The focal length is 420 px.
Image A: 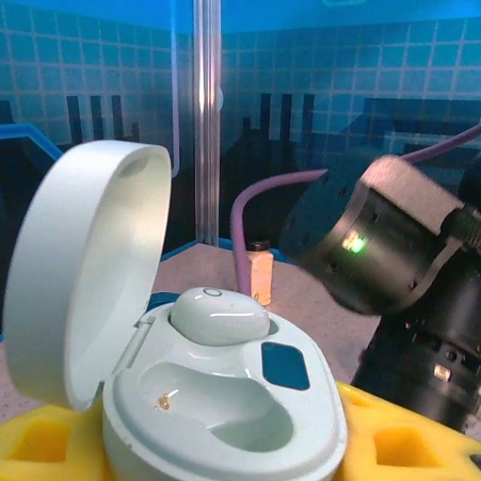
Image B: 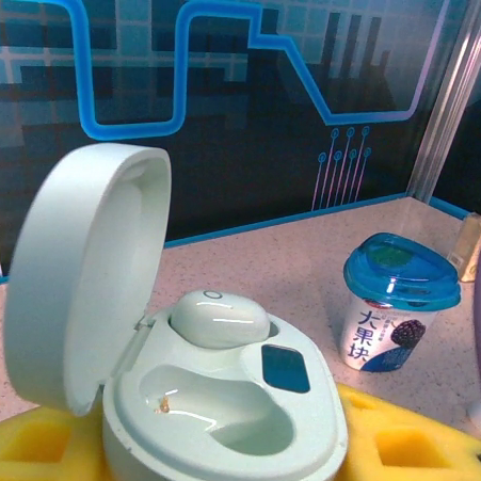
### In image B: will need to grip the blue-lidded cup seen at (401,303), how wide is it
8.4cm

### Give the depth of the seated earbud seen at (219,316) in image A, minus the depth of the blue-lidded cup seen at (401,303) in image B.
-25.2cm

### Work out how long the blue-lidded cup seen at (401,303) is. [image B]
12.4cm

